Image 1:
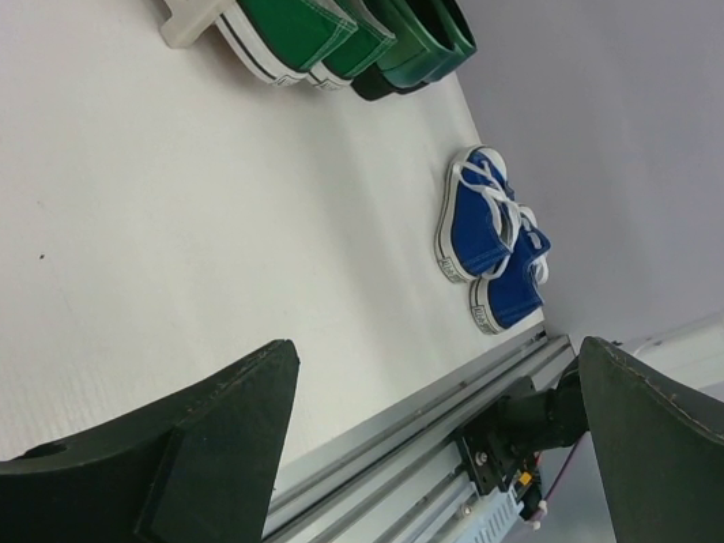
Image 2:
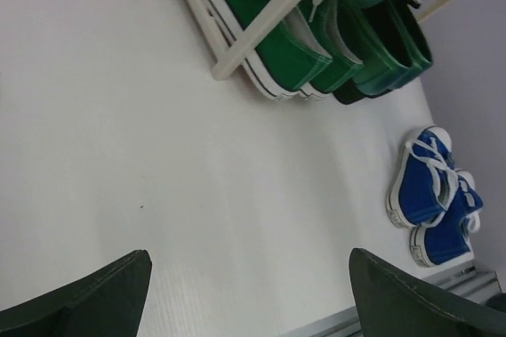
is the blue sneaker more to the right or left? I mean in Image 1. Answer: Right.
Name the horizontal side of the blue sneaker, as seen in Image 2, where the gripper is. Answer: Left.
